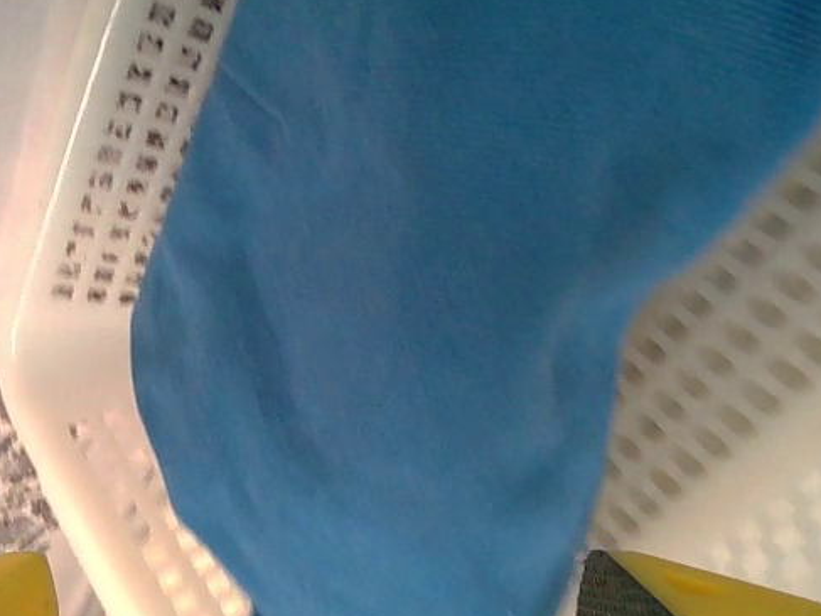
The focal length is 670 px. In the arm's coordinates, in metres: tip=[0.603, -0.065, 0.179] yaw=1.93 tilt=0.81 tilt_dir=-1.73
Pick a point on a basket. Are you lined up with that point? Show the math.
Basket: at (730, 480)
Going straight down, the gripper lands at: (539, 472)
Gap right in the picture ~ 0.022 m
Gap up in the picture ~ -0.018 m
Picture right, in the arm's axes = (cos(yaw), sin(yaw)) = (cos(1.93), sin(1.93)) = (-0.352, 0.936)
Picture up, in the arm's axes = (-sin(yaw), cos(yaw)) = (-0.936, -0.352)
Move = gap right * picture right + gap up * picture up = 0.022 * (-0.352, 0.936) + (-0.018) * (-0.936, -0.352) = (0.009, 0.027) m
New position = tip + move = (0.603, -0.065) + (0.009, 0.027) = (0.612, -0.038) m
Distance to move = sqrt(0.009**2 + 0.027**2) = 0.028 m
Lined up (within 0.02 m)? 0.028 >= 0.02, so no
